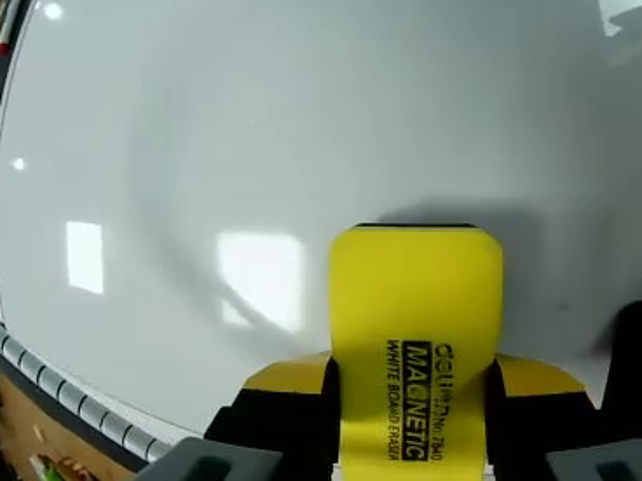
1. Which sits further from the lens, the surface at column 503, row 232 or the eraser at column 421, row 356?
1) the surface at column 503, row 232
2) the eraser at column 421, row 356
1
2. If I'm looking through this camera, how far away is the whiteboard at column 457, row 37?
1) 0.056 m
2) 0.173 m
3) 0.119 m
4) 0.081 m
3
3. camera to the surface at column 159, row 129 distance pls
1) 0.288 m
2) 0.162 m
2
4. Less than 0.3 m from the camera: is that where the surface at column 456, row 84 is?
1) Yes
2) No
1
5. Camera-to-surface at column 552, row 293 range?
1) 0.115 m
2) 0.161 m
1
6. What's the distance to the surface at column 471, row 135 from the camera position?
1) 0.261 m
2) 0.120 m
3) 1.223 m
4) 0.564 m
2
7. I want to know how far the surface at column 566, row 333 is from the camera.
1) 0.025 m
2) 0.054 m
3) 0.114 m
3
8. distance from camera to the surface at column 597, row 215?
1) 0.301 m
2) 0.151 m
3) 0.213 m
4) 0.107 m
4
